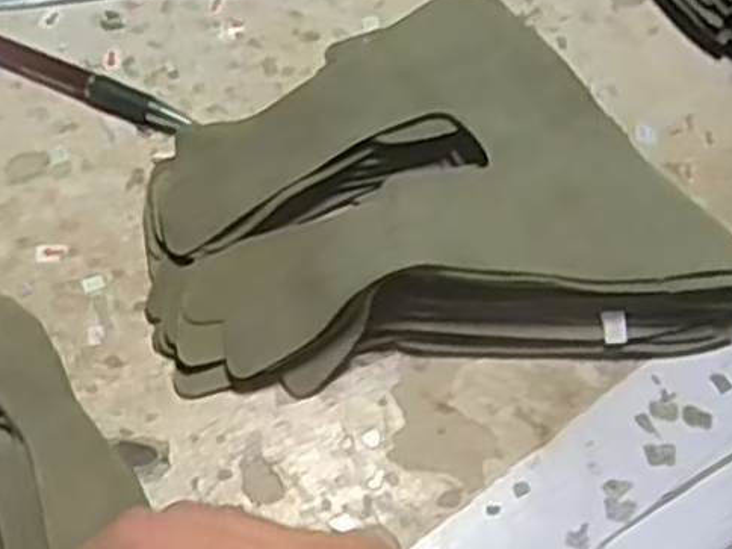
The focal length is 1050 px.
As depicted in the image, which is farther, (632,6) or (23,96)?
(632,6)

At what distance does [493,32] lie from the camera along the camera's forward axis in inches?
15.77

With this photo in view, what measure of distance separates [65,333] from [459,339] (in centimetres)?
13.6

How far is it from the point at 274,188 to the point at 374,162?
0.135 feet

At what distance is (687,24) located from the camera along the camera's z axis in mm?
445

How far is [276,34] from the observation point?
0.432 meters

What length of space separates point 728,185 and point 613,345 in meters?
0.096

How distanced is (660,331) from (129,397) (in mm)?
185

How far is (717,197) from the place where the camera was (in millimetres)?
415

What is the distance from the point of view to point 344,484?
1.126 ft

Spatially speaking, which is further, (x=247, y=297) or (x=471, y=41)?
(x=471, y=41)

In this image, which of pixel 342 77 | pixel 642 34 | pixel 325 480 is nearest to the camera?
pixel 325 480

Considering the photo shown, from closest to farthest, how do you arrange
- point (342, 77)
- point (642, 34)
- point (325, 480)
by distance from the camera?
1. point (325, 480)
2. point (342, 77)
3. point (642, 34)

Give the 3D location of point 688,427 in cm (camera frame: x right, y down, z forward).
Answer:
(11.2, 5.3, 36.8)

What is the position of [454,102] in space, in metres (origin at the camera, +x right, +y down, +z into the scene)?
(0.032, -0.062, 0.381)

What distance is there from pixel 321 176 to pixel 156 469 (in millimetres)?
116

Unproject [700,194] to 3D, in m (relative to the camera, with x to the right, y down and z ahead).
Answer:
(0.130, -0.031, 0.414)

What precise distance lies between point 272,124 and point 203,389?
0.317 ft

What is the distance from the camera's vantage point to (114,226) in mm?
381

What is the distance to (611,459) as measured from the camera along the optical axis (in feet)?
1.176

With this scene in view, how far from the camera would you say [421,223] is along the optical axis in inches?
13.73

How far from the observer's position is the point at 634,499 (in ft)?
1.156
